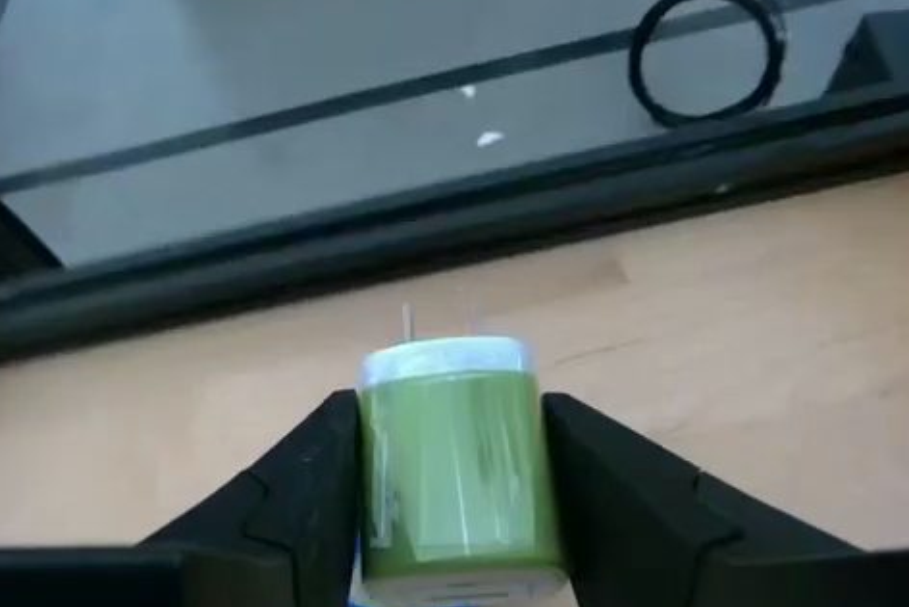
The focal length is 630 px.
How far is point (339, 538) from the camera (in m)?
0.080
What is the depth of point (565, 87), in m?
1.415
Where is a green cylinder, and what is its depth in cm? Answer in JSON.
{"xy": [459, 546], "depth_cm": 8.0}
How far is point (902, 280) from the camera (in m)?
0.168
